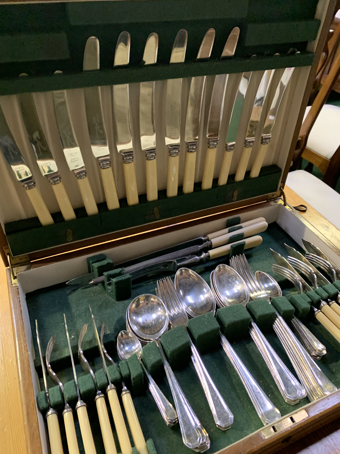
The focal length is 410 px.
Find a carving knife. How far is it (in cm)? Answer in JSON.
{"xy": [177, 253], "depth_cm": 64.1}
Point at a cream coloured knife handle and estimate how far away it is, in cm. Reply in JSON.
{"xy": [241, 230], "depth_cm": 67.4}
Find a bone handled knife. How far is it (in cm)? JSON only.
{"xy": [124, 120], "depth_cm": 53.5}
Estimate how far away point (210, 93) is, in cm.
57.4
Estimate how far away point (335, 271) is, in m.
0.616
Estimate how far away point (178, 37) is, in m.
0.499
